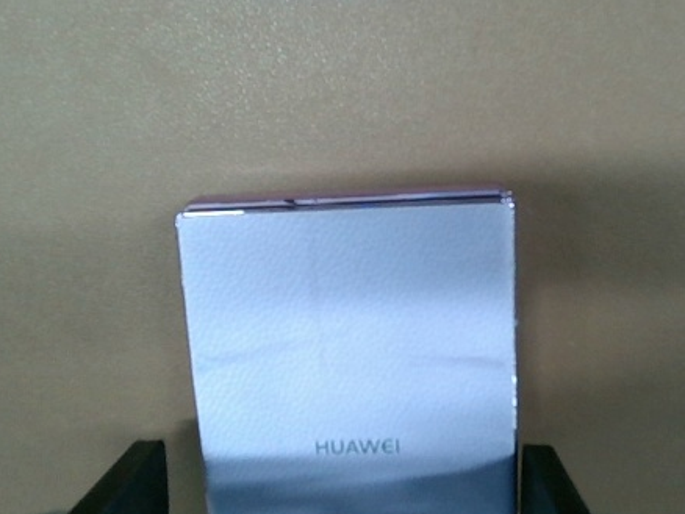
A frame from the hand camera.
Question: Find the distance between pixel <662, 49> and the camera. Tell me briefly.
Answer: About 12.8 centimetres.

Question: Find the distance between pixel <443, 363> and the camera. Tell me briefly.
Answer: About 13.2 centimetres.

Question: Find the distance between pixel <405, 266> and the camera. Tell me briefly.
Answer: About 12.9 centimetres.

